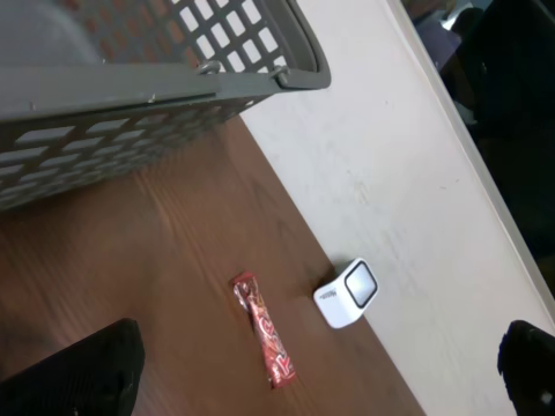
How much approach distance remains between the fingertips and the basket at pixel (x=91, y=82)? approximately 5.6 cm
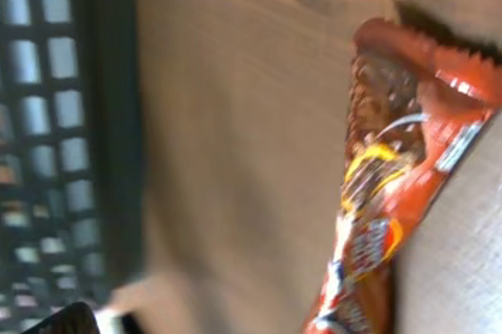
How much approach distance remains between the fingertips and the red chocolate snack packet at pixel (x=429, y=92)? approximately 6.3 cm
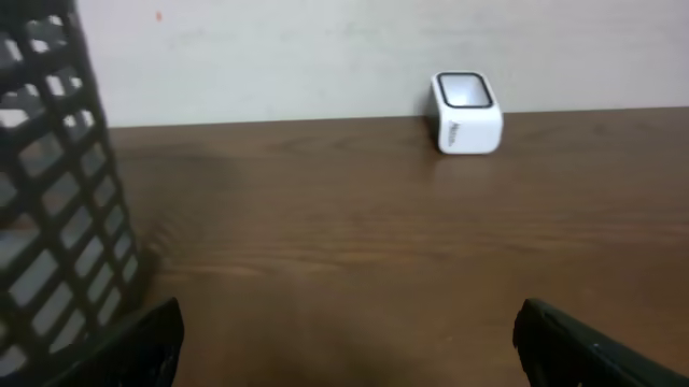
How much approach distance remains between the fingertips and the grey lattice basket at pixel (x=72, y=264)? approximately 7.8 cm
